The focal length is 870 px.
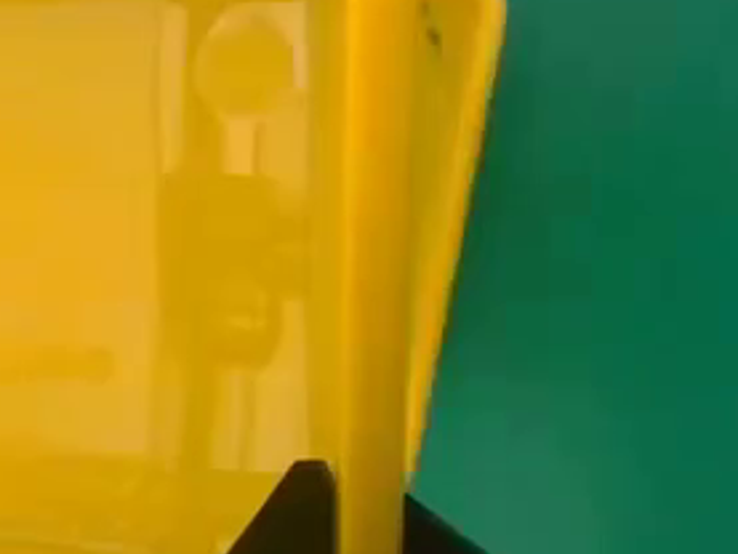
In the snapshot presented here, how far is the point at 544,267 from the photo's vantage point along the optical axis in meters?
0.234

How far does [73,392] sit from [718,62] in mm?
175

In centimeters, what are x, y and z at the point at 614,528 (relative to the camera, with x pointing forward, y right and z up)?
(23.5, 6.5, -6.8)

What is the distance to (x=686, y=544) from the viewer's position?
0.759ft

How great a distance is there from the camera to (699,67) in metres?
0.223

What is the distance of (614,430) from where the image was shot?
9.19 inches

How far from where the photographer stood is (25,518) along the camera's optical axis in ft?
0.693

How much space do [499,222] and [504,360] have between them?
0.037 meters

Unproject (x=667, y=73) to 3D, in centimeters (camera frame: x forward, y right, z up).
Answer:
(22.4, 7.1, 4.8)

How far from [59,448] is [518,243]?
0.427ft

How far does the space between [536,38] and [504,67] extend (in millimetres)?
10

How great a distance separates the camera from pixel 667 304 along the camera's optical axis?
0.228 meters

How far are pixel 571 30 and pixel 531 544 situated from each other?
0.445 ft

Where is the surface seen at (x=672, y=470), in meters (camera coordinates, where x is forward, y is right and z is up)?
(0.231, 0.078, -0.051)

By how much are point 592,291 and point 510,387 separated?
0.108 feet

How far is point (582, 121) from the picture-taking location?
229 mm

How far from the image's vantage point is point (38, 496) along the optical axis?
21.0cm

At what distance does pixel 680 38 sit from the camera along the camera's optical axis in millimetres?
223
